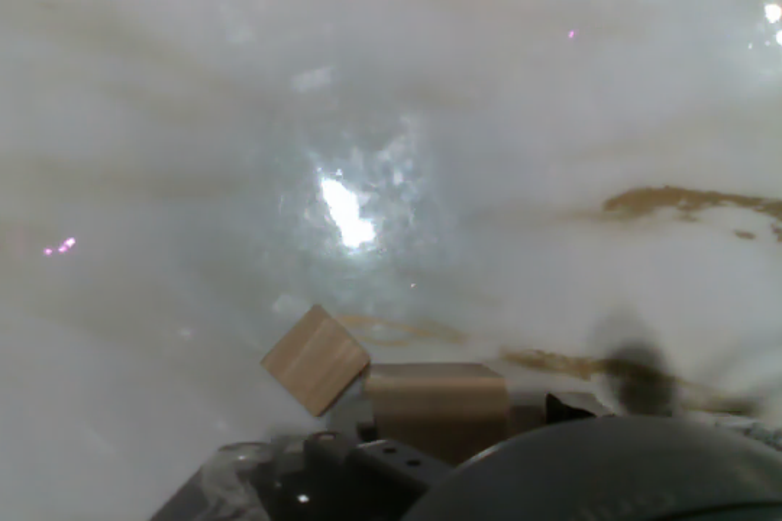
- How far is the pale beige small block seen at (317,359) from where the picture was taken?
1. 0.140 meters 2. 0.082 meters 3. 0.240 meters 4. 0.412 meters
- 3. 0.240 meters
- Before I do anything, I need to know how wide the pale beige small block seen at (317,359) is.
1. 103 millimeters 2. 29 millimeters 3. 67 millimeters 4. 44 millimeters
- 2. 29 millimeters
